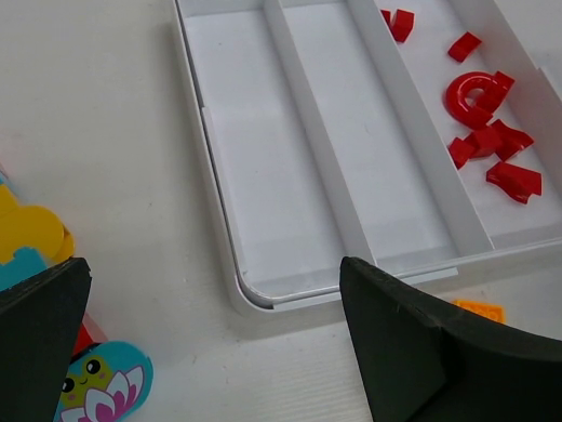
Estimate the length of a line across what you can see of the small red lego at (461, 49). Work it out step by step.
Real size ≈ 2.8 cm
Endpoints: (453, 58), (475, 36)
Size in the image = sqrt((475 - 453)^2 + (58 - 36)^2) = 31 px
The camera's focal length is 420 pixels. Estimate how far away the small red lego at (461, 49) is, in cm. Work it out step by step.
Distance from the camera = focal length * real size / size in the image = 420 * 2.8 / 31 = 37.9 cm
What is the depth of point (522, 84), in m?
0.333
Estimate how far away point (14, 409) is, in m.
0.100
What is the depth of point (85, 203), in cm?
29.6
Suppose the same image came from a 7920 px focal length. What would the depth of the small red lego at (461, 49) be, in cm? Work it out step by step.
Distance from the camera = focal length * real size / size in the image = 7920 * 2.8 / 31 = 715.4 cm
